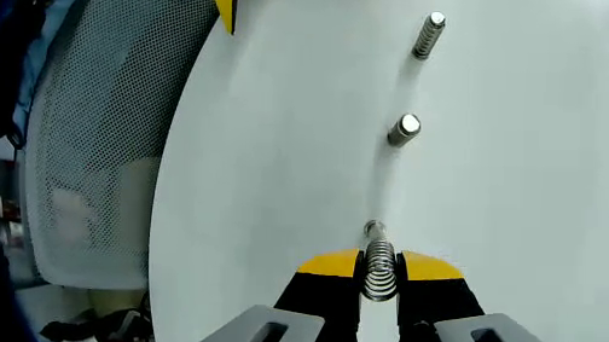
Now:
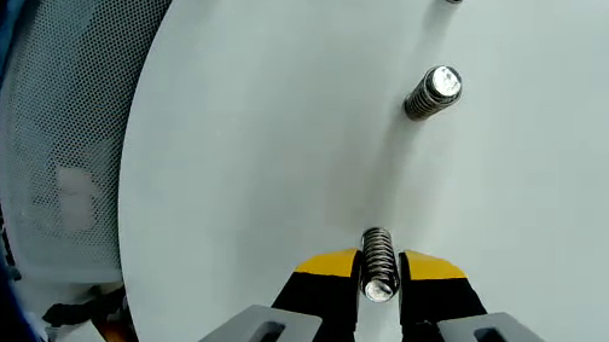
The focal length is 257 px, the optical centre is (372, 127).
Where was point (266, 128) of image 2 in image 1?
[289, 160]
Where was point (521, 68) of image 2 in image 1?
[475, 103]
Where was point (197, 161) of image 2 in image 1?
[233, 187]
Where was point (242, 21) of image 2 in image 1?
[263, 78]
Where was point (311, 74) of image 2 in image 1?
[320, 120]
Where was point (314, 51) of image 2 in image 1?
[322, 103]
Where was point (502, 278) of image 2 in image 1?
[476, 264]
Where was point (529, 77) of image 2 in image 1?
[482, 110]
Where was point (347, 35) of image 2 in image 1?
[344, 90]
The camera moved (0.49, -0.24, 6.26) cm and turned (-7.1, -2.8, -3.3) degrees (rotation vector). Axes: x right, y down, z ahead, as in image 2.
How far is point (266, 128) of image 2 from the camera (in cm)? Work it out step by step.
In image 1: (289, 160)
Lens distortion: too large to triangulate
Depth ≈ 14.7 cm
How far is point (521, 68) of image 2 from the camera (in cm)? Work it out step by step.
In image 1: (475, 103)
Lens distortion: too large to triangulate
Depth ≈ 15.5 cm
